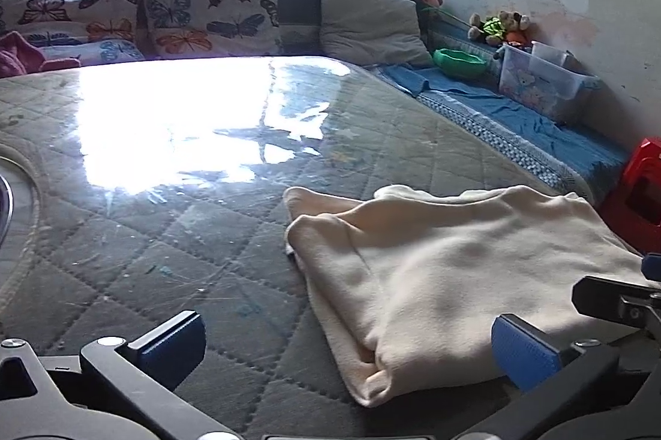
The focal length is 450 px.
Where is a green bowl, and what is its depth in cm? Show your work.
Position in the image: (458, 63)
Edges: (432, 58), (485, 71)
Size in the image = √((485 - 432)² + (71 - 58)²) = 55 px
Physical size ≈ 26.9 cm
Distance = focal length · physical size / size in the image = 450 · 26.9 / 55 = 220.1 cm
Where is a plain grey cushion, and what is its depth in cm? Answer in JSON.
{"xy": [364, 28], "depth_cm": 214.1}
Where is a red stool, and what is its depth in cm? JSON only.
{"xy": [648, 207], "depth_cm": 152.0}
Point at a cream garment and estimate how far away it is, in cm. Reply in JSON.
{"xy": [411, 274], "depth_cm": 22.5}
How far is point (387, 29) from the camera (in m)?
2.193
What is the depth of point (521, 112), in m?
1.821
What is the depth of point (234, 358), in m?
0.197
